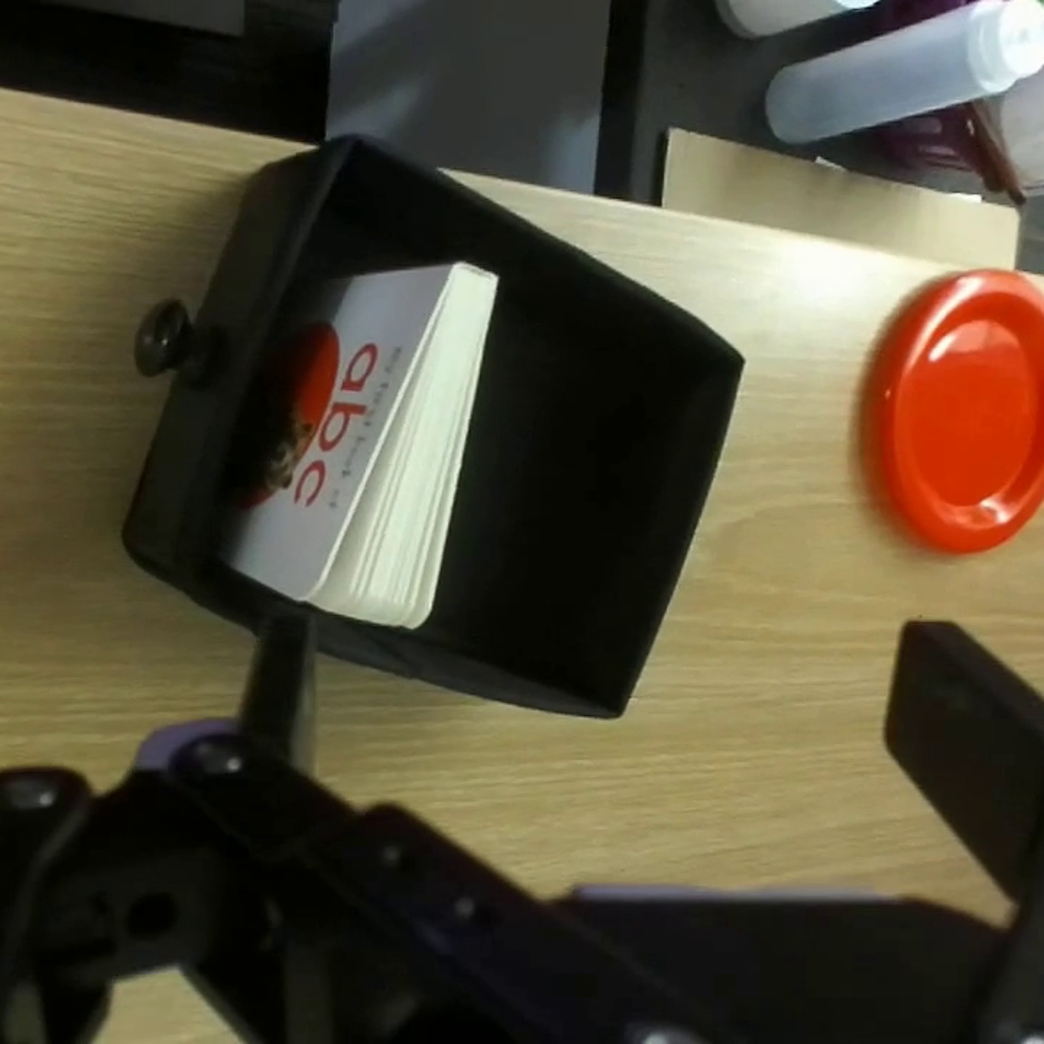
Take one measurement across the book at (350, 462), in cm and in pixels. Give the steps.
True size: about 9.2 cm
Edges: (322, 608), (387, 272)
Size in the image = sqrt((387 - 322)^2 + (608 - 272)^2) = 342 px
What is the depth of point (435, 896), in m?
0.09
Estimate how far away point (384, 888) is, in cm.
8.7
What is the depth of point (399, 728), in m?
0.40
